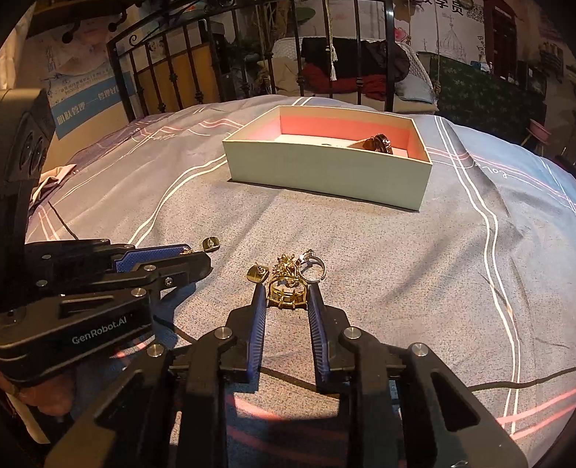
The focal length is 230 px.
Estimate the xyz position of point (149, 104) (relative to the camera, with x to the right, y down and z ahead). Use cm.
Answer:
(-69.4, -65.1, 85.0)

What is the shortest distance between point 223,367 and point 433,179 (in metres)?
0.27

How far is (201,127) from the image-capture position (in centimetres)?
37.9

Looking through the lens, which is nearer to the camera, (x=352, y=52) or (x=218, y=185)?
(x=218, y=185)

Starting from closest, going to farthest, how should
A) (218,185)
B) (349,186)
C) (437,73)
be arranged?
(349,186)
(218,185)
(437,73)

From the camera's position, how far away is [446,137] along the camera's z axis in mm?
300

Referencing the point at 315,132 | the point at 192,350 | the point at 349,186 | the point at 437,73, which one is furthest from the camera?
the point at 437,73

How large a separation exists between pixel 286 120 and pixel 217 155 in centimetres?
11.8

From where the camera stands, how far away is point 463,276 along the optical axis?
0.385 feet

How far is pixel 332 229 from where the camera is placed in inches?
6.63

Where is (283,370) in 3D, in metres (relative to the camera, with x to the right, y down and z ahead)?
(-0.002, 0.064, 0.094)

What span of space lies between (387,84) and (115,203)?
91.2cm

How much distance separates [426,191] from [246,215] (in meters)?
0.18

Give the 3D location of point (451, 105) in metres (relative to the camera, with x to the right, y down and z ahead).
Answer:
(1.621, -1.267, 1.535)

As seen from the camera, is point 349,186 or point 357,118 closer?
point 349,186

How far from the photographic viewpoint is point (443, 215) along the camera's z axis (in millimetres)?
167

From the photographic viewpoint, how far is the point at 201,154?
28.2 cm

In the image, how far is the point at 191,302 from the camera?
127 mm

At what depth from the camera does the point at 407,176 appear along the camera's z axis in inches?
6.47

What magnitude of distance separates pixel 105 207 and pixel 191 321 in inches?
8.98

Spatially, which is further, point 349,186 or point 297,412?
point 349,186

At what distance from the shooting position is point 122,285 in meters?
0.08

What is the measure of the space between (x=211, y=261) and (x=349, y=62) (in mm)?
1564
